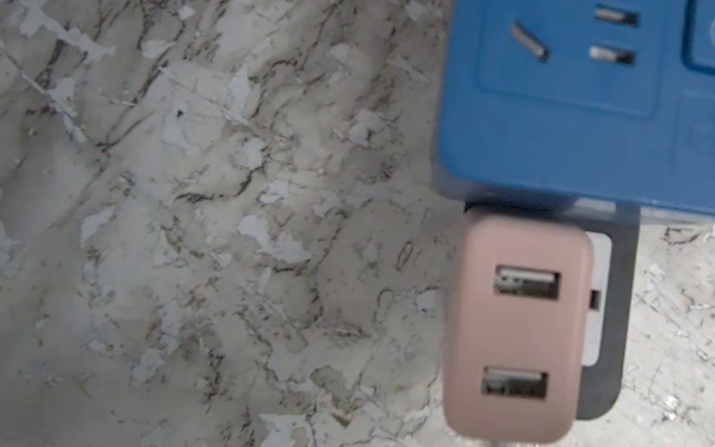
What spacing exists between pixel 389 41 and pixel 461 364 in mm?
117

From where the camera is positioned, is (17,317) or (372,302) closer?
(372,302)

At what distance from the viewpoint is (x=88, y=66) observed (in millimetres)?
213

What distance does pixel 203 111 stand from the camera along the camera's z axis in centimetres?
20.6

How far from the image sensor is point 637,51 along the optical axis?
0.085 meters

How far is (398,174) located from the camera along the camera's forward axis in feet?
0.632

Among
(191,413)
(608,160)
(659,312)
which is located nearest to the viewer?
(608,160)

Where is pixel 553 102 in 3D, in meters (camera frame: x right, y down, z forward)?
(0.031, -0.018, 0.088)

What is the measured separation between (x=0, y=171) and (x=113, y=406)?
0.075 meters

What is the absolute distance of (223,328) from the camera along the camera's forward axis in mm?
205

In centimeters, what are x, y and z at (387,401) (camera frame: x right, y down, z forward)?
(1.1, 5.3, 19.4)

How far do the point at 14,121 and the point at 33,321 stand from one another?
0.189 ft

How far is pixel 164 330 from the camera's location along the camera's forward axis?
20.9 centimetres

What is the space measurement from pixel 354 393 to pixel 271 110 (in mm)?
88

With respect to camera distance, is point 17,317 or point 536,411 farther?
point 17,317

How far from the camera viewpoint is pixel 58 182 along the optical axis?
21.5 cm

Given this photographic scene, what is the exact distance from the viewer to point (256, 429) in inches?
7.98
